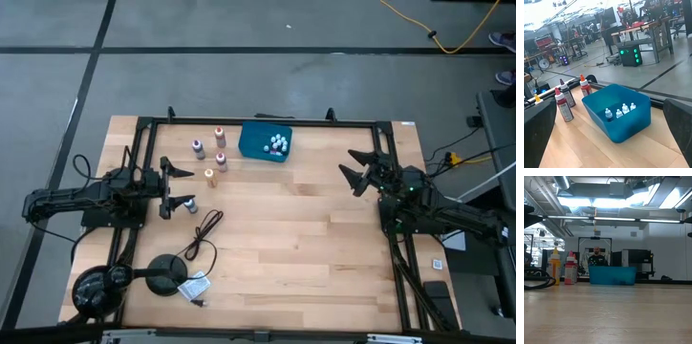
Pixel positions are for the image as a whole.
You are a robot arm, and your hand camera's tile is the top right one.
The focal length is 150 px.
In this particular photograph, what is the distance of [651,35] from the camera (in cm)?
298.9

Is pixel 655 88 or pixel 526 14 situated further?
pixel 526 14

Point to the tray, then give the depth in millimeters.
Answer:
(620, 128), 333 millimeters

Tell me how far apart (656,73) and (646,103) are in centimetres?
244.6

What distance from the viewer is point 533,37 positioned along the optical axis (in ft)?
12.777

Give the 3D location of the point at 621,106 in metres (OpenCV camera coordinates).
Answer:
(0.040, 0.071, 0.478)

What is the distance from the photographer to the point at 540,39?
3978mm

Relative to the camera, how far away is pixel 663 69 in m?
2.734

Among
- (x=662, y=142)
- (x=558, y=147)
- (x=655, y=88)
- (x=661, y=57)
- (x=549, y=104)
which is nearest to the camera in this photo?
(x=549, y=104)

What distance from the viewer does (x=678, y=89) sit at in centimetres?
202.0

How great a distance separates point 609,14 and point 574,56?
1508 millimetres

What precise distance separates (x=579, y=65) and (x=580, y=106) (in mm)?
3765

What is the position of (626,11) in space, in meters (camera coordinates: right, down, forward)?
(0.381, -1.534, 3.215)

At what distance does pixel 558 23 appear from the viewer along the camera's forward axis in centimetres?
405.8

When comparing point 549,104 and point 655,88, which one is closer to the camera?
point 549,104

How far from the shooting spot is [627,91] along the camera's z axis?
43.4 cm

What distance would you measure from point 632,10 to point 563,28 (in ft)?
6.510

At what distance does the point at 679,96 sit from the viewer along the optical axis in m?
1.856
